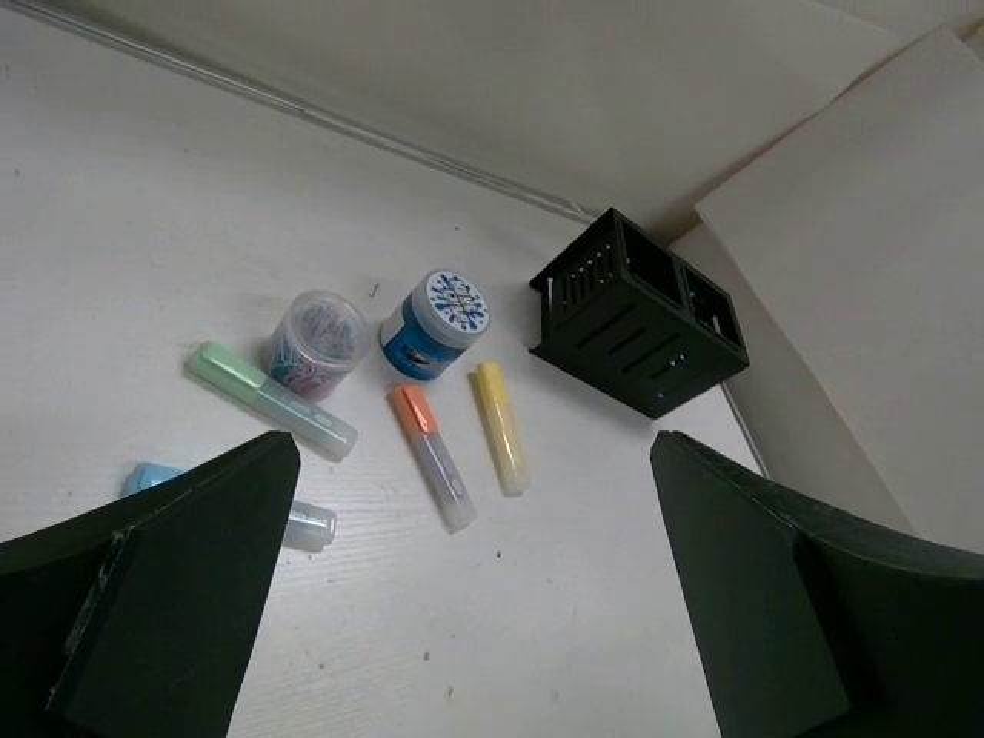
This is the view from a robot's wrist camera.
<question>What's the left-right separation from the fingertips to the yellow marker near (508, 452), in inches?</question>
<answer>0.6 inches right, approximately.</answer>
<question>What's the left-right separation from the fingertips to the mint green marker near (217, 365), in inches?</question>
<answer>6.7 inches left, approximately.</answer>
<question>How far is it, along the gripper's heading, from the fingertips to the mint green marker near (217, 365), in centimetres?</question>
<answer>16.6 centimetres forward.</answer>
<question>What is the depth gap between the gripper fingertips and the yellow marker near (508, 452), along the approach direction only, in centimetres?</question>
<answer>Approximately 19.0 centimetres.</answer>
